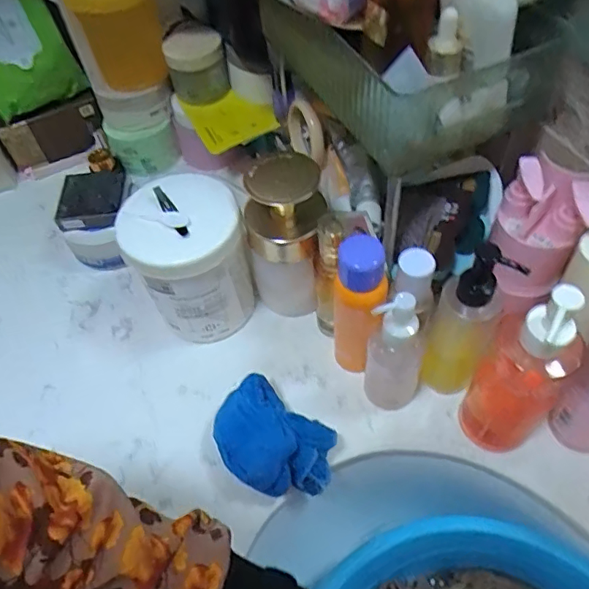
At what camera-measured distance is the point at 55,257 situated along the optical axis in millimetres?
632

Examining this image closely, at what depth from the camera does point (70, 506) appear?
268 millimetres

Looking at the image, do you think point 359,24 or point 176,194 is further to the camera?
point 176,194

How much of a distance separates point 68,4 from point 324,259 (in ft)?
1.303

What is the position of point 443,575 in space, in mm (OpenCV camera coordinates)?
(142, 268, 500)

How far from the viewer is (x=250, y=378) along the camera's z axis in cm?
47.0

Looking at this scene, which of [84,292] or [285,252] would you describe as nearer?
[285,252]

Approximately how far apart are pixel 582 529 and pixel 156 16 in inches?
27.54

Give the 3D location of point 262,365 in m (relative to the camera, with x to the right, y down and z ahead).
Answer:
(-0.033, 0.073, 0.542)

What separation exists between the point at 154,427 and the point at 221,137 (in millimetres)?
328

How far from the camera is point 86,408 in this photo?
52.2 centimetres

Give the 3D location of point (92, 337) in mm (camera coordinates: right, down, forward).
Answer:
(-218, 47, 567)

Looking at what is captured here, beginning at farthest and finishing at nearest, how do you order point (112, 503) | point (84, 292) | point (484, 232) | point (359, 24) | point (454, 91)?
point (84, 292) > point (484, 232) > point (359, 24) > point (454, 91) > point (112, 503)

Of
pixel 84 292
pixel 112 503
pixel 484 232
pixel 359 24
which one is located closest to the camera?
pixel 112 503

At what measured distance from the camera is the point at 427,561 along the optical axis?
48.4cm

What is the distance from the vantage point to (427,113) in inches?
13.76

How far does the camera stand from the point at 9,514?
25.1 cm

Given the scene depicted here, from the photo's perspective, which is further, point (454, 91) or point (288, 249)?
point (288, 249)

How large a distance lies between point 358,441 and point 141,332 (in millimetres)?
264

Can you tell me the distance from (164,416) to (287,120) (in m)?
0.353

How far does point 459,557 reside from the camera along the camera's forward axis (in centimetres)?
48.4

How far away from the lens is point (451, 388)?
501 millimetres

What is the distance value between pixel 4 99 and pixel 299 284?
1.673 ft
